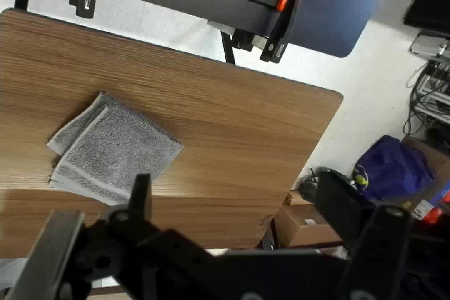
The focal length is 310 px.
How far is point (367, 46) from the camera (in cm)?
153.9
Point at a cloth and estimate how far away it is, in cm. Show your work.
Position in the image: (112, 145)
Edges: (72, 192), (143, 115)
Apparent span = sqrt((143 - 72)^2 + (192 - 115)^2) = 105 px
Real span ≈ 18.9 cm
Depth = focal length * real span / apparent span = 310 * 18.9 / 105 = 55.8 cm
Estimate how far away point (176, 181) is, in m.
0.605
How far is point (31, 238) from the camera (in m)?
0.579
